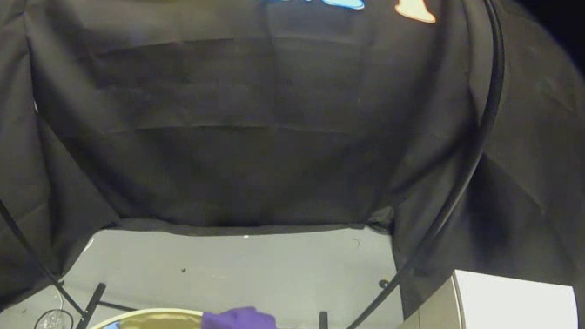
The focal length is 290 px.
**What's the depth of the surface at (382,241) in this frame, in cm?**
126.6 centimeters.

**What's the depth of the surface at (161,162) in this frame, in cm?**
92.3 centimeters.

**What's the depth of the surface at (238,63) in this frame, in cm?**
80.6 centimeters.

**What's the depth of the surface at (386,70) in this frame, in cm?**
87.8 centimeters.

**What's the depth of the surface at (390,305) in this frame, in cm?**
95.3 centimeters.

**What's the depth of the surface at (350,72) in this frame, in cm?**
87.1 centimeters.

